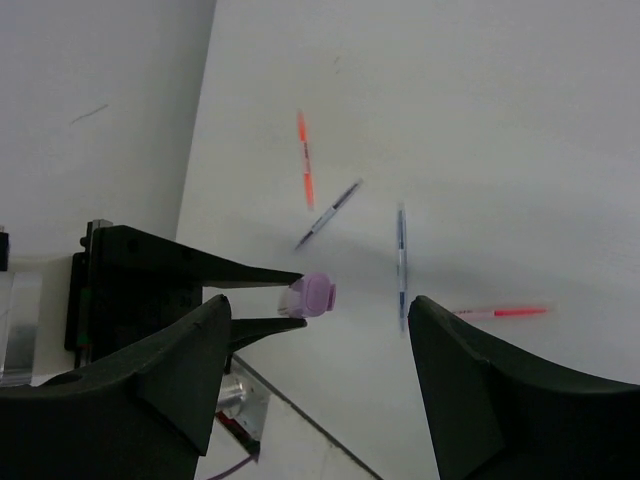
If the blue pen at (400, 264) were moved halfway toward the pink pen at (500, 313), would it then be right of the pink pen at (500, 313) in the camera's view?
No
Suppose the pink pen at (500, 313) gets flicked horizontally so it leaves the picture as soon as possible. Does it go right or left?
Right
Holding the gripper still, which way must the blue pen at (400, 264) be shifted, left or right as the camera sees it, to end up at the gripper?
Left
